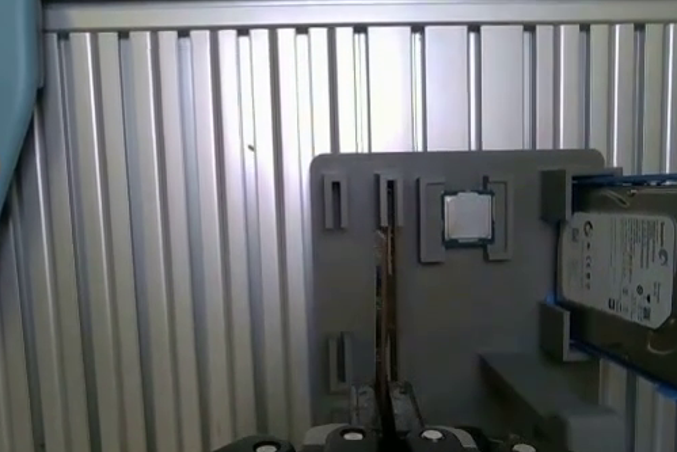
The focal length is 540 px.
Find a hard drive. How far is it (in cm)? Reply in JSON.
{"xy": [639, 285], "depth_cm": 28.4}
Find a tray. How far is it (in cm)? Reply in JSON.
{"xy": [504, 299], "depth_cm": 37.7}
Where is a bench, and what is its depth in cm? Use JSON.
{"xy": [179, 258], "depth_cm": 37.2}
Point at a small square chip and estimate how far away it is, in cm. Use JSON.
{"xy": [466, 217], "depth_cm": 35.9}
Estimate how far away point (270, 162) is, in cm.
36.9
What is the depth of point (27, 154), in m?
0.360
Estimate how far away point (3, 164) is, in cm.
33.0
